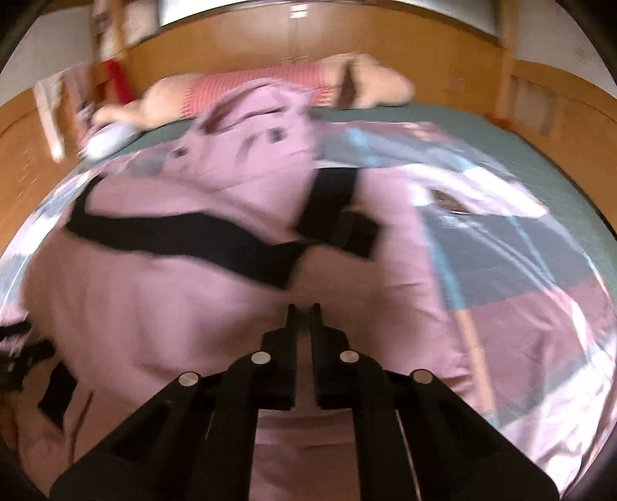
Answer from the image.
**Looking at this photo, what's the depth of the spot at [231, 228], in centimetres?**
16.1 centimetres

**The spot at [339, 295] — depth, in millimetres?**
146 millimetres

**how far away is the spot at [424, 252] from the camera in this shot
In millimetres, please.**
175 millimetres

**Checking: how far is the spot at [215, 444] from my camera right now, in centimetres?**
3.9 centimetres

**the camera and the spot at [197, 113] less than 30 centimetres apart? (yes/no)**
no

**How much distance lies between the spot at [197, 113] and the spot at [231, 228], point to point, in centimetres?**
80.8 centimetres

